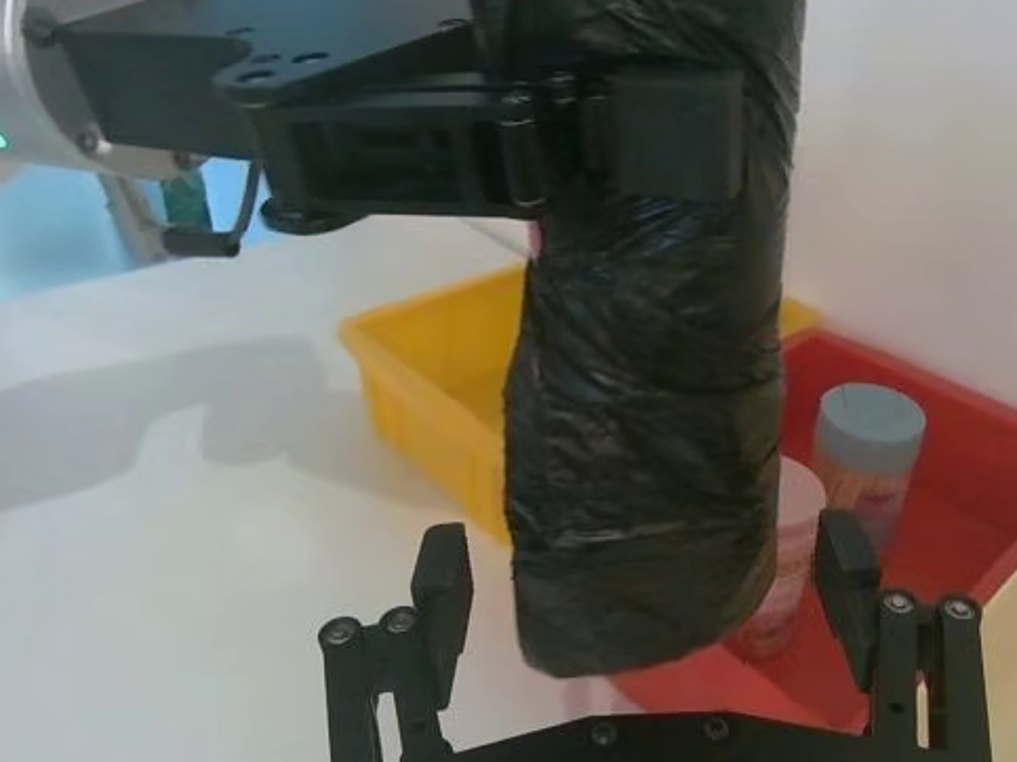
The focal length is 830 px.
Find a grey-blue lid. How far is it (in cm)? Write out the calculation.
Position in the image: (870, 424)
Edge pixels: (820, 420), (922, 435)
Apparent span = sqrt((922 - 820)**2 + (435 - 420)**2) = 103 px
True span ~ 4.6 cm
Depth = focal length * true span / apparent span = 830 * 4.6 / 103 = 37.1 cm
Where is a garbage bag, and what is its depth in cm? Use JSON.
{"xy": [645, 377], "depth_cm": 14.8}
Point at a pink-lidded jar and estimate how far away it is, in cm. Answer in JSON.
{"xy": [801, 512], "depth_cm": 32.9}
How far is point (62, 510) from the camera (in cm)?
43.2
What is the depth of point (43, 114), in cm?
18.2
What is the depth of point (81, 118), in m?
0.19
